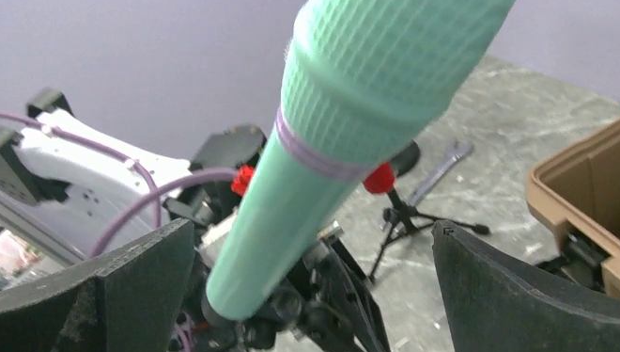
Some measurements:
Estimate the camera's range to the surface at 272,43. (Unit: centimeters) Just the number.
84.1

From the camera's viewpoint, is the surface at 596,198 closer in than the surface at 426,241? (yes/no)
yes

How much deeper does the surface at 148,172 sit in the image than the surface at 600,286 (centimeters)? Just the number.
7.6

Work out how far the surface at 358,242 is from the camera's viewpoint. (Unit: centimeters) Just the number.
68.7

